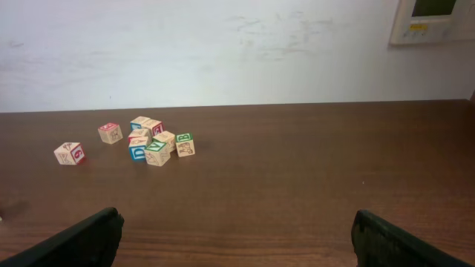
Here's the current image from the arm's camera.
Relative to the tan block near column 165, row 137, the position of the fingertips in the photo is lower.
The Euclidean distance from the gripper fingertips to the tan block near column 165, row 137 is 37 cm.
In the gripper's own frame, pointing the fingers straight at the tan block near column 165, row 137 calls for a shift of 13 cm left and 12 cm down.
